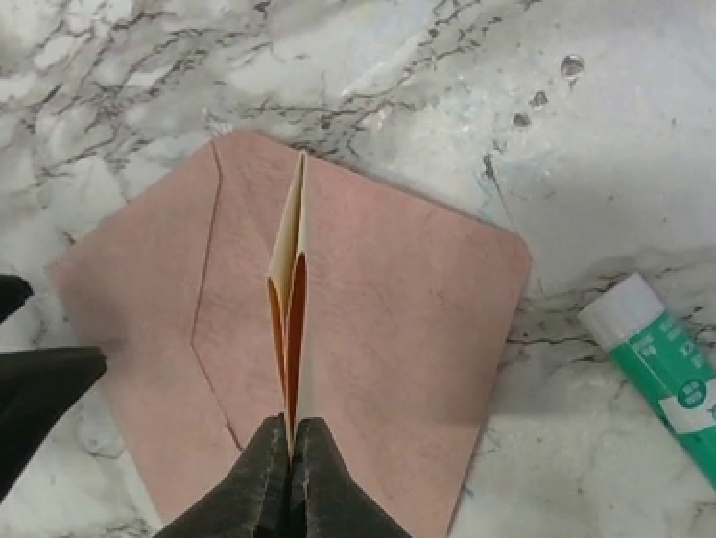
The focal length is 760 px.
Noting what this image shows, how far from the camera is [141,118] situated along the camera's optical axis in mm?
285

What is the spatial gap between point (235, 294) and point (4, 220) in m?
0.13

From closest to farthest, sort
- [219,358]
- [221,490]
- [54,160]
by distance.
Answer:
1. [221,490]
2. [219,358]
3. [54,160]

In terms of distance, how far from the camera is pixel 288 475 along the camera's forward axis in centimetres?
11.0

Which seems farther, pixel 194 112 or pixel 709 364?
pixel 194 112

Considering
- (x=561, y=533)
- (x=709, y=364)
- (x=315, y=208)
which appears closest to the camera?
(x=709, y=364)

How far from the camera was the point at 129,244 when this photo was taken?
0.30 m

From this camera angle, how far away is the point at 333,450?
0.12 meters

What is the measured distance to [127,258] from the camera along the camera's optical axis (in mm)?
299

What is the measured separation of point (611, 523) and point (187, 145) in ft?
0.63

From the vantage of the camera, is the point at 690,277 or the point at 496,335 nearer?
the point at 690,277

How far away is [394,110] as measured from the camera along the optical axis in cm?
23.9

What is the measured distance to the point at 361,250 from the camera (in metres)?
0.25

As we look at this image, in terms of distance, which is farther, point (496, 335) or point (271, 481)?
point (496, 335)

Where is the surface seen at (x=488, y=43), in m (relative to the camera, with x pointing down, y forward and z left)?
(-0.064, 0.223, -0.037)

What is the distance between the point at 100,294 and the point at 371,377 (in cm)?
12.7

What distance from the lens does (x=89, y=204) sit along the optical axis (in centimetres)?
30.5

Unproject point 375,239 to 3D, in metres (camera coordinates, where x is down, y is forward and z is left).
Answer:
(-0.009, 0.248, -0.005)

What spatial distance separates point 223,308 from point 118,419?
82 millimetres

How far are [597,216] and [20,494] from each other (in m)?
0.30

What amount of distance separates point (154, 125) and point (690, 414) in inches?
8.09

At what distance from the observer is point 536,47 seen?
8.54 inches

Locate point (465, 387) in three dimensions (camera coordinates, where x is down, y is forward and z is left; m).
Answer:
(0.038, 0.240, -0.034)
